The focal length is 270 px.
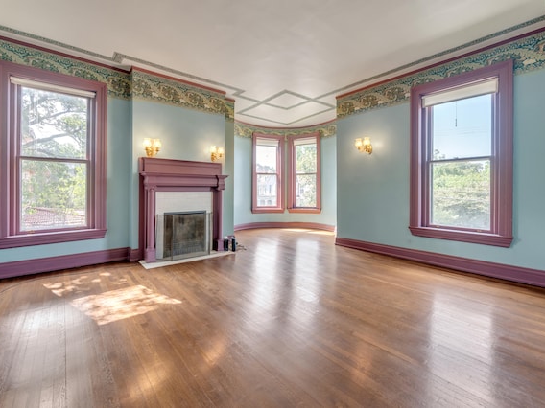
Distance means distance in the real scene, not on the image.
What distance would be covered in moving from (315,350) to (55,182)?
4350 millimetres

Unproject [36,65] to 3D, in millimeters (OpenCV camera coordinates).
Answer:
(-3385, -1990, 3725)

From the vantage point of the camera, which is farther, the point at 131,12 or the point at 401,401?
the point at 131,12

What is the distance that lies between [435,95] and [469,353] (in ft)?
13.1

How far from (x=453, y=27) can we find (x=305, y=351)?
417cm

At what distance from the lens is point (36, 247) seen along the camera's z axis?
376 cm

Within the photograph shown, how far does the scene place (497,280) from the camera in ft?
12.4

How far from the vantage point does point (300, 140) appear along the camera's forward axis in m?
8.55

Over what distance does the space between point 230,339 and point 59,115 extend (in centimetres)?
423

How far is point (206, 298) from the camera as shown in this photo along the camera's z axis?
9.80 ft

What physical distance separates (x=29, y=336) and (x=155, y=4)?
3.49 m

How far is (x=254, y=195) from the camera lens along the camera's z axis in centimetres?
843

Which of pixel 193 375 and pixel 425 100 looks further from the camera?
pixel 425 100

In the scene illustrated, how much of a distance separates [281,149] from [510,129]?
19.1 ft

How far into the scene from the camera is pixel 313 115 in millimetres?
7216

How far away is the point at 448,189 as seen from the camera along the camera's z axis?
4.43 metres

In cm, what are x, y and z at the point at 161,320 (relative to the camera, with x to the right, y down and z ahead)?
(-104, 109, 246)

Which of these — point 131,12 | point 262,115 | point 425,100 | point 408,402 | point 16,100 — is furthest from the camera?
point 262,115

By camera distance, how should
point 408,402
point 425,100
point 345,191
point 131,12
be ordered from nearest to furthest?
1. point 408,402
2. point 131,12
3. point 425,100
4. point 345,191

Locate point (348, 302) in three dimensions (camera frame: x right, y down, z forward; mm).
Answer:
(824, 1070, 2931)

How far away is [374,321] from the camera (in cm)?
250

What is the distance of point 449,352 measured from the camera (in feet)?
6.67

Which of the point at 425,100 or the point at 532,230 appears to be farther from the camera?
the point at 425,100
